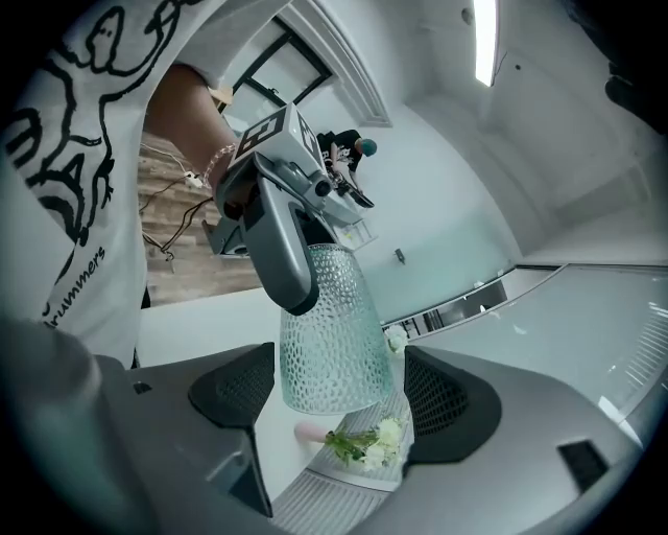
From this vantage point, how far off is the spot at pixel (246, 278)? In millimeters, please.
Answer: 1316 millimeters
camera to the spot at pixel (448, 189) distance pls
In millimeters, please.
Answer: 1707 millimeters
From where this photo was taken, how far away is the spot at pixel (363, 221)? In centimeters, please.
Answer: 238 centimeters
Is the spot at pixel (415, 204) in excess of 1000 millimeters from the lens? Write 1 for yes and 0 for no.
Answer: 1
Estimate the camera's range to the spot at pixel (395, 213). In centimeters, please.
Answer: 211 centimeters
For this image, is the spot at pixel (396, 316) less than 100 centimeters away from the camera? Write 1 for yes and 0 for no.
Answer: 0
